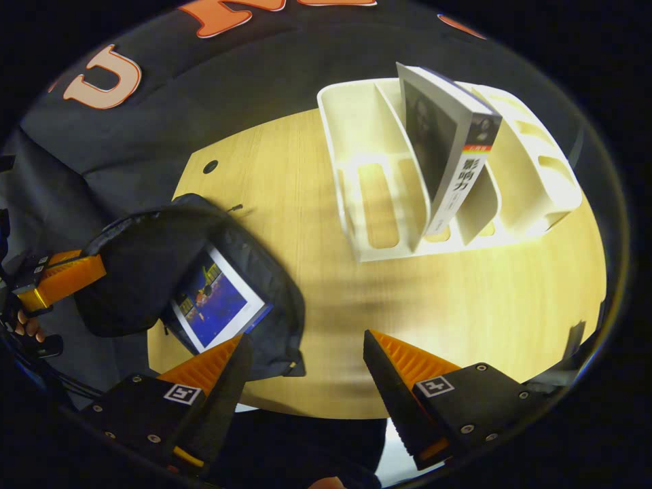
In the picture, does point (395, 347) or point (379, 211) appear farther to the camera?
point (379, 211)

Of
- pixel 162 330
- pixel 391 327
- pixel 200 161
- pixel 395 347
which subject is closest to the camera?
pixel 395 347

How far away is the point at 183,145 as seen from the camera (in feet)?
1.677

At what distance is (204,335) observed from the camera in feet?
0.982

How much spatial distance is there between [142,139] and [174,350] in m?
0.670

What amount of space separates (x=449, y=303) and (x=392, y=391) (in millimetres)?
226

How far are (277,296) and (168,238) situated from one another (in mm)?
178

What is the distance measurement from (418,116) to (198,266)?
43.2cm

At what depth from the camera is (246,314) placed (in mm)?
290

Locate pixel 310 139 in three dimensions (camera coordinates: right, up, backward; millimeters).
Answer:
(-28, 275, -454)

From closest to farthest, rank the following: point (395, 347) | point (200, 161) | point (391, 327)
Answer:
point (395, 347)
point (391, 327)
point (200, 161)

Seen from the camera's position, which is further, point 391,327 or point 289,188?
point 289,188

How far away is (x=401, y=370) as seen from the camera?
90 millimetres

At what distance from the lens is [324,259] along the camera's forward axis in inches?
13.33

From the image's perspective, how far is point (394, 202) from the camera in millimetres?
341

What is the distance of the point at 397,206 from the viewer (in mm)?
338

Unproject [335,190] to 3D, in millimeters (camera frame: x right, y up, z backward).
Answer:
(18, 110, -384)

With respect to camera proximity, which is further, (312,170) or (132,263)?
(312,170)

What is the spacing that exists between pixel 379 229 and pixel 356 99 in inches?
8.99

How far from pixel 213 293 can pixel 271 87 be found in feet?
1.704

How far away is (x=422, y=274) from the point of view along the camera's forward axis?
0.947 ft

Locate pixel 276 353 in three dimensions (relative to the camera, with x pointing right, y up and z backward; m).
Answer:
(-0.066, -0.178, -0.274)

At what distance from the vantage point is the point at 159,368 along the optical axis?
346 mm
